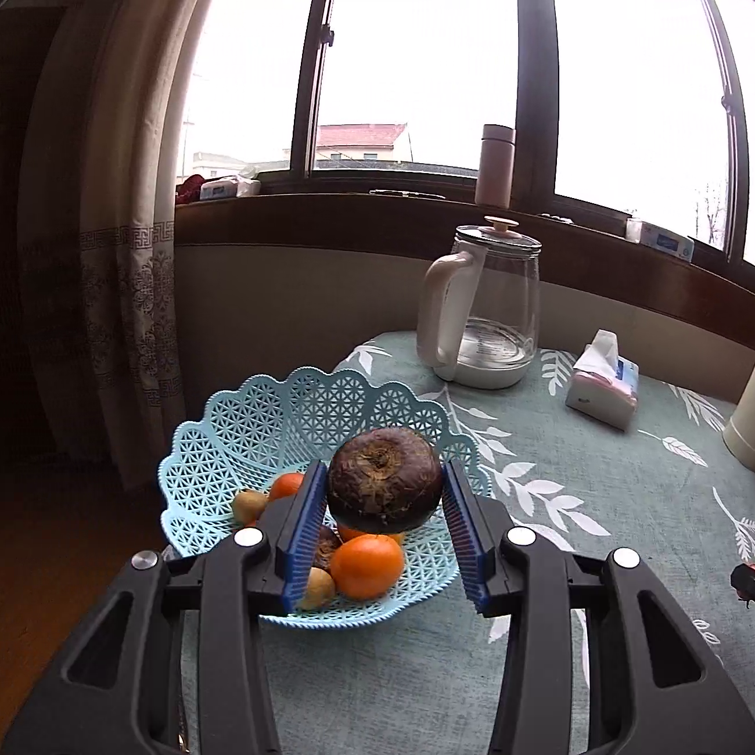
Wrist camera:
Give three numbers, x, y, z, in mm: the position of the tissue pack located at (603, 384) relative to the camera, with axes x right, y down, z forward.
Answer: (269, 4, 376)
